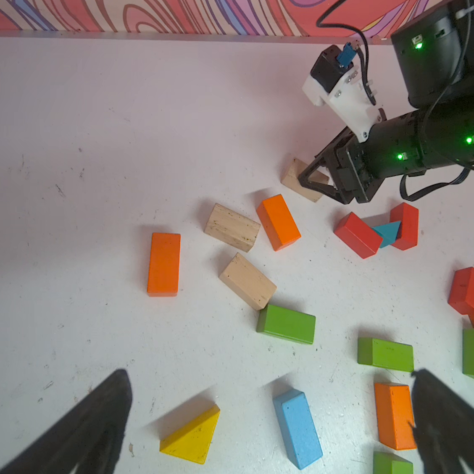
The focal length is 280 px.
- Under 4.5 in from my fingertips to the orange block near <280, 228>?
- no
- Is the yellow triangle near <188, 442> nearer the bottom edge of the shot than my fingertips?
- yes
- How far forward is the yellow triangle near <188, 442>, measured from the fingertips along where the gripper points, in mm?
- roughly 81 mm
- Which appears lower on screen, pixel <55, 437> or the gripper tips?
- pixel <55, 437>
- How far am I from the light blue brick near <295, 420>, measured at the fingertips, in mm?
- roughly 235 mm
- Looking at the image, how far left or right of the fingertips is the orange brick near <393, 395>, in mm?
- right 146 mm
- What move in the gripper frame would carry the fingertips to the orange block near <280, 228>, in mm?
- right 17 mm, down 75 mm, forward 252 mm
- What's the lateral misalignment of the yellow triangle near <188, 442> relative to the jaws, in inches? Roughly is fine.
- left 3 in
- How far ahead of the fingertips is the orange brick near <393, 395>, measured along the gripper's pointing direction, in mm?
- roughly 146 mm
